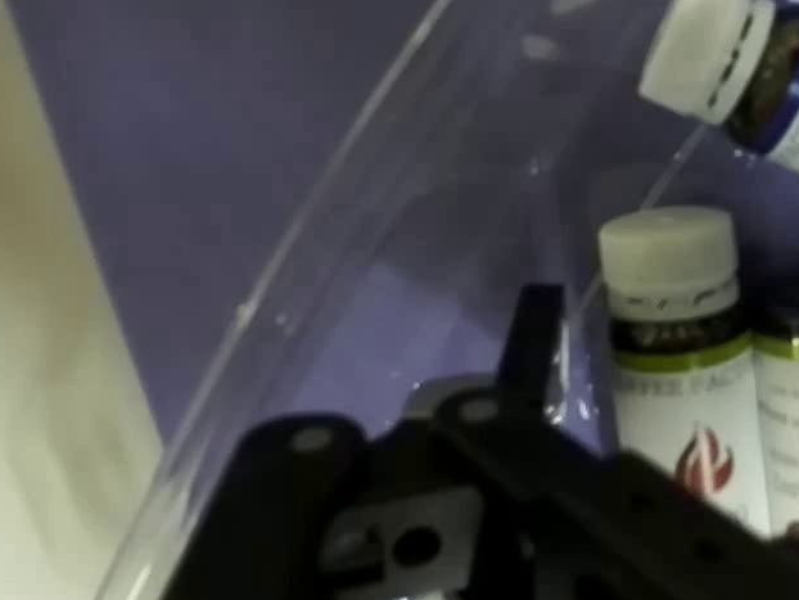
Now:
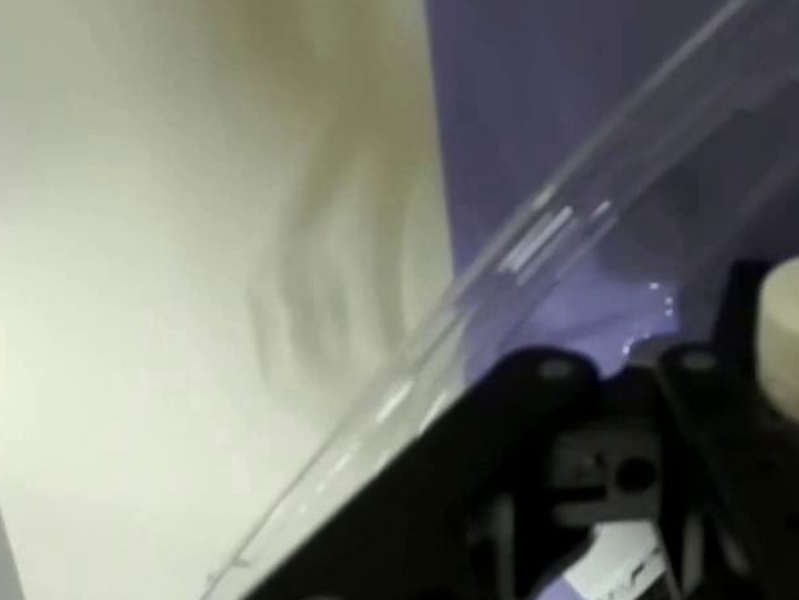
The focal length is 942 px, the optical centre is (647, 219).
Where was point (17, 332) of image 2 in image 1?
out of view
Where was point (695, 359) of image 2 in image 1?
on the gripper
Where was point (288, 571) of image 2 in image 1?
on the gripper
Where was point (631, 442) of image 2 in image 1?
on the gripper
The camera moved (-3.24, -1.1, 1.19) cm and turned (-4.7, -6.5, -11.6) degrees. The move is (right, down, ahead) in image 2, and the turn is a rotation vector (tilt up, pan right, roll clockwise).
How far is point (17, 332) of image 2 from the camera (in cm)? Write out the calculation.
Same point in image 1: out of view, so can't triangulate
Depth by eye: about 19.9 cm
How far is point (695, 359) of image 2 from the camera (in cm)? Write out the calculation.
Same point in image 1: it moves with the camera, so can't triangulate
Depth by eye: about 12.6 cm
